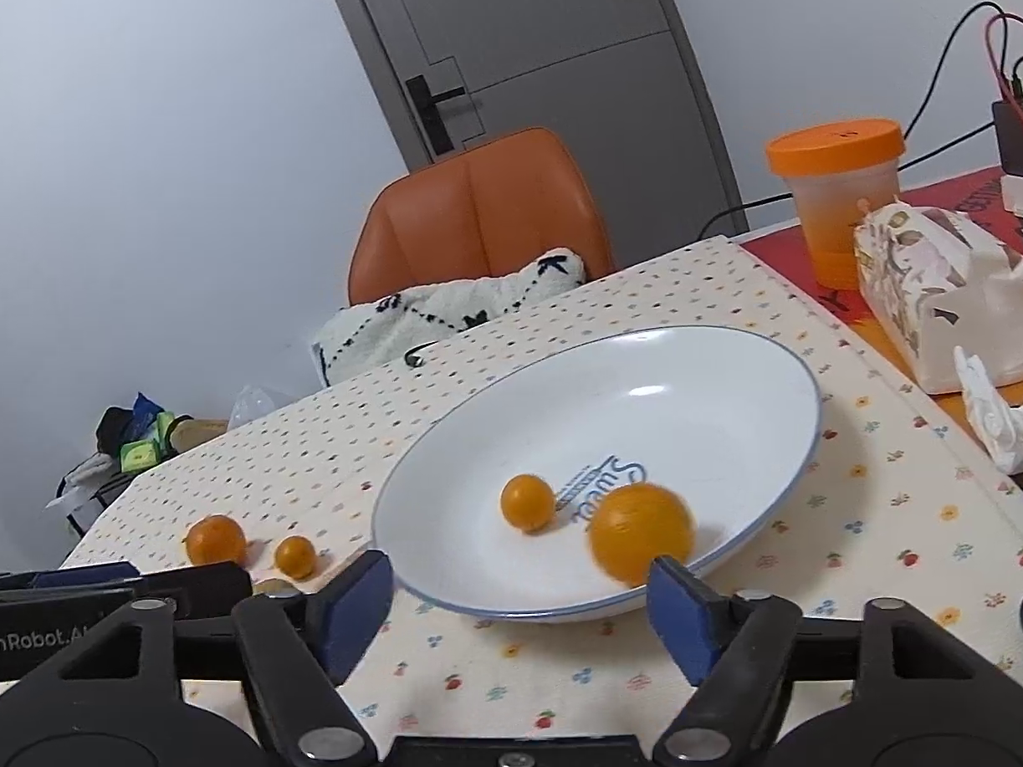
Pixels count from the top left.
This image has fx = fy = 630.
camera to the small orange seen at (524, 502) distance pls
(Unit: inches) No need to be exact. 11in.
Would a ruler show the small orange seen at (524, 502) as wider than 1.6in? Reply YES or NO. NO.
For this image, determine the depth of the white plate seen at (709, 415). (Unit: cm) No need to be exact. 30cm.
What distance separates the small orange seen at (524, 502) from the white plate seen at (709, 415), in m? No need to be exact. 0.10m.
